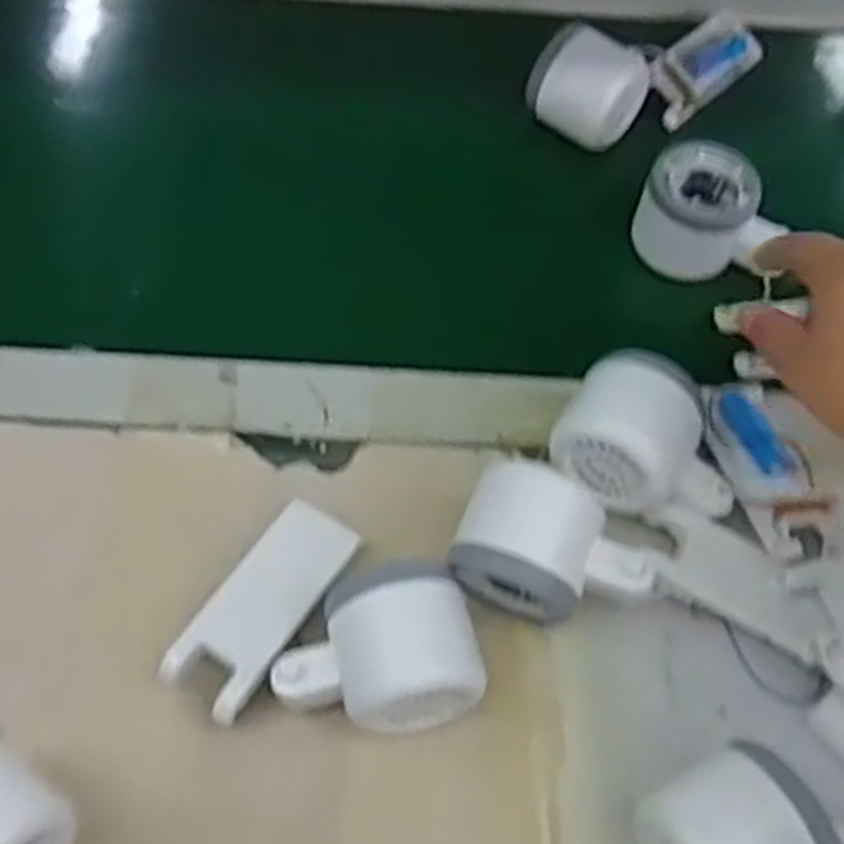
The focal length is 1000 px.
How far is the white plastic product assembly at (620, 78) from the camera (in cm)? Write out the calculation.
Opposite edges: (528, 76), (758, 64)
True size ≈ 14.0 cm
Apparent size = sqrt((758 - 528)^2 + (76 - 64)^2) = 230 px
Depth = focal length * true size / apparent size = 1000 * 14.0 / 230 = 60.9 cm
